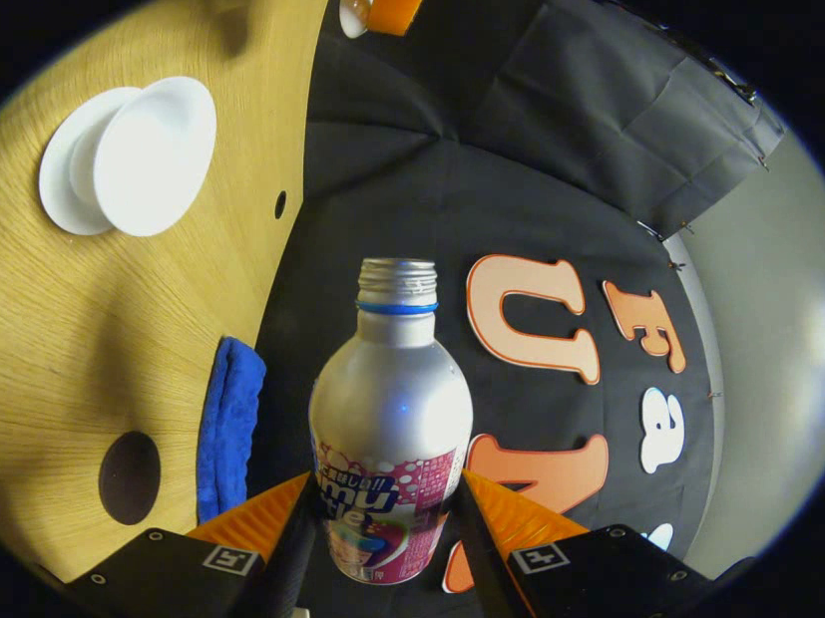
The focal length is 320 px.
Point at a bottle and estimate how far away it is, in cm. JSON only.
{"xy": [391, 406], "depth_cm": 9.1}
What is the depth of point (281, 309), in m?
0.55
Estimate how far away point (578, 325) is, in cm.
58.0
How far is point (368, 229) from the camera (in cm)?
60.4
